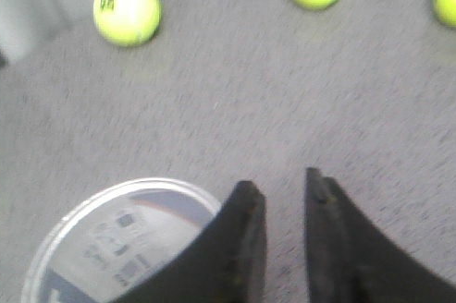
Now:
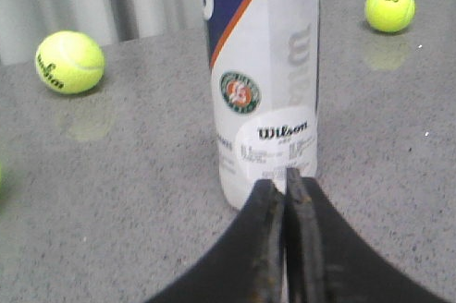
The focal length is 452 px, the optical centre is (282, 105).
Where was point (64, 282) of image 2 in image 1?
out of view
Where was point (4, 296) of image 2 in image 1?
out of view
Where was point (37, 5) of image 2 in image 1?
out of view
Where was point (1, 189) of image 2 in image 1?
out of view
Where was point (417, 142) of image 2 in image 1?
hidden
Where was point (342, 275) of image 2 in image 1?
on the gripper
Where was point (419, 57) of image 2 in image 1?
[359, 53]
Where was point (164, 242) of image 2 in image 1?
out of view
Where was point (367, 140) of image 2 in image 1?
hidden
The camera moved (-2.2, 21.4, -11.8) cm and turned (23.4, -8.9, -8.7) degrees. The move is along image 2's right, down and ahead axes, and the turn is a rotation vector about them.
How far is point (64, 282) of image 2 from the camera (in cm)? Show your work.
In image 1: out of view, so can't triangulate
Depth ≈ 30.1 cm
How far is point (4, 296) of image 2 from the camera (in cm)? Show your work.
In image 1: out of view, so can't triangulate
Depth ≈ 29.2 cm
